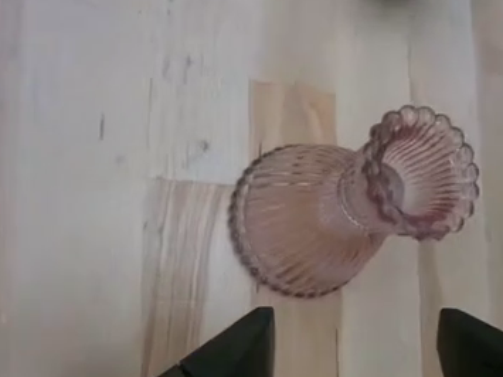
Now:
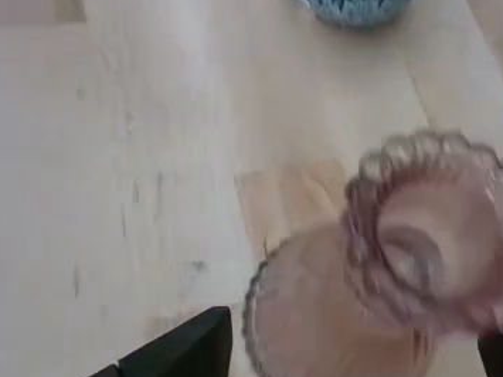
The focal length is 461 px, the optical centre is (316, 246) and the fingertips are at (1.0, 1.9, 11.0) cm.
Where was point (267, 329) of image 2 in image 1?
[252, 211]
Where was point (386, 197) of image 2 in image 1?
[391, 142]
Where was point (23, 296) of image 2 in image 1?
[53, 128]
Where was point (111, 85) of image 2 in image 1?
out of view
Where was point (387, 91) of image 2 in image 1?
[387, 50]
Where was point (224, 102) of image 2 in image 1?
[254, 12]
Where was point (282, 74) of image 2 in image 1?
[308, 4]
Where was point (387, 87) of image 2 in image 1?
[388, 46]
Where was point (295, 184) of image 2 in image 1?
[294, 105]
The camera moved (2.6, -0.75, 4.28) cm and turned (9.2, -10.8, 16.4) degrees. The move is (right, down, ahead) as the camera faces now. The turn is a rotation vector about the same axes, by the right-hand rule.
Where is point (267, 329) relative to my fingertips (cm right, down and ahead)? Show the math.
Same point in image 1: (252, 211)
Lens distortion: small
Without the rotation = (252, 211) rotated by (-9.2, 10.8, -16.4) degrees = (342, 291)
Shift in x = 342 - 267 = 75 px
Pixels from centre = 342 - 316 = 26 px
Depth = (focal length * move right - pixels from centre * move ahead) / shift = (461 * 2.6 - 26 * 4.28) / 75 = (1198.6 - 111.28) / 75 = 1087.32 / 75 = 14.5 cm
Right of the camera = (x - centre x) * depth / focal length = (267 - 316) * 14.5 / 461 = -1.5 cm
Down from the camera = (y - centre y) * depth / focal length = (329 - 246) * 14.5 / 461 = 2.6 cm
Offset = (right, down, depth) - fingertips = (-1.5, 2.6, 14.5) - (1.0, 1.9, 11.0) = (-2.5, 0.7, 3.5) cm
Would closing now pinch that exact spot? no
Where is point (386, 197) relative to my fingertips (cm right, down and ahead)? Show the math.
Same point in image 1: (391, 142)
Lens distortion: small
Without the rotation = (391, 142) rotated by (-9.2, 10.8, -16.4) degrees = (457, 185)
Shift in x = 457 - 386 = 71 px
Pixels from centre = 457 - 316 = 141 px
Depth = (focal length * move right - pixels from centre * move ahead) / shift = (461 * 2.6 - 141 * 4.28) / 71 = (1198.6 - 603.48) / 71 = 595.12 / 71 = 8.4 cm
Right of the camera = (x - centre x) * depth / focal length = (386 - 316) * 8.4 / 461 = 1.3 cm
Down from the camera = (y - centre y) * depth / focal length = (197 - 246) * 8.4 / 461 = -0.9 cm
Offset = (right, down, depth) - fingertips = (1.3, -0.9, 8.4) - (1.0, 1.9, 11.0) = (0.3, -2.8, -2.6) cm
Would closing now pinch that exact spot? no
